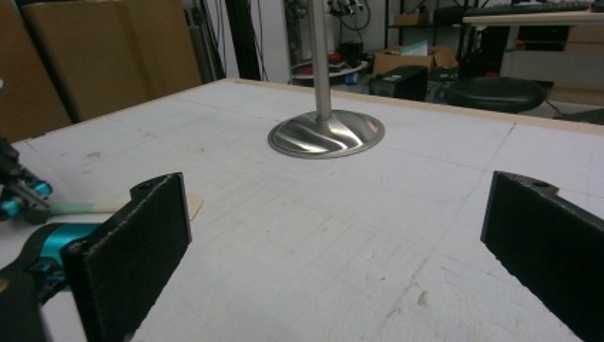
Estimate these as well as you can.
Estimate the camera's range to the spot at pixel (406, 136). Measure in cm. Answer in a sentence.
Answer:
The spot at pixel (406, 136) has a depth from the camera of 36.0 cm.
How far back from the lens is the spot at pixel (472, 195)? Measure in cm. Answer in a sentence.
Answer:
The distance between the lens and the spot at pixel (472, 195) is 24.9 cm.
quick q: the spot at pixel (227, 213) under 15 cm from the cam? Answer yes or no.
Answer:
No.
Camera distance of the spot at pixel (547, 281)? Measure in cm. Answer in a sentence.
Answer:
In this image, the depth of the spot at pixel (547, 281) is roughly 7.1 cm.
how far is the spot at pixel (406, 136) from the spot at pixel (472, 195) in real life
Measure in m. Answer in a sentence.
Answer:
Measured point to point, the spot at pixel (472, 195) and the spot at pixel (406, 136) are 0.127 m apart.
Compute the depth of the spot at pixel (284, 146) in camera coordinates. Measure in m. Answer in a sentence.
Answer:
The spot at pixel (284, 146) has a depth from the camera of 0.364 m.
